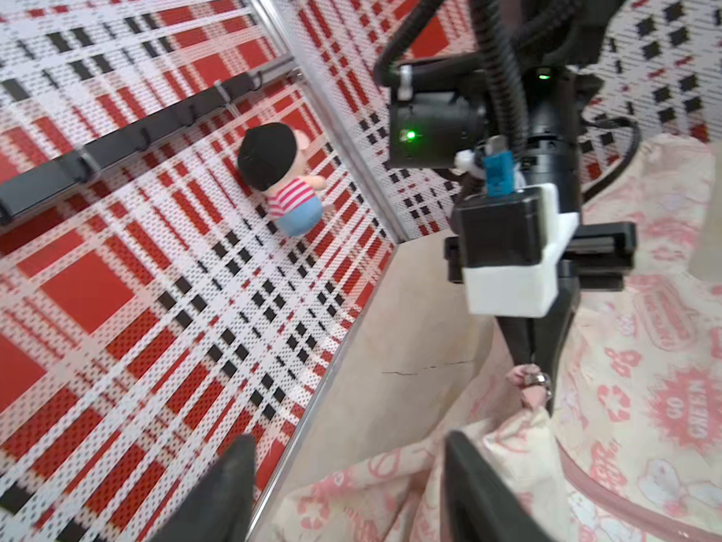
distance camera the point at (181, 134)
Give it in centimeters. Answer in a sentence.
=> The camera is separated from the point at (181, 134) by 50.4 centimeters.
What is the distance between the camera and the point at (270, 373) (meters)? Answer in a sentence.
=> The range from the camera to the point at (270, 373) is 0.575 meters.
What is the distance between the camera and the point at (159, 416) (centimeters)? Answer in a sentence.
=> From the lens, the point at (159, 416) is about 43.1 centimeters away.
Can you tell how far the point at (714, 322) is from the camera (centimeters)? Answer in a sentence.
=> Relative to the camera, the point at (714, 322) sits at a depth of 31.3 centimeters.
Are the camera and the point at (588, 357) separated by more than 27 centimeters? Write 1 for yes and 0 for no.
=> 1
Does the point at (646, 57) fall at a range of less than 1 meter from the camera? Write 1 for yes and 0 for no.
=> 1
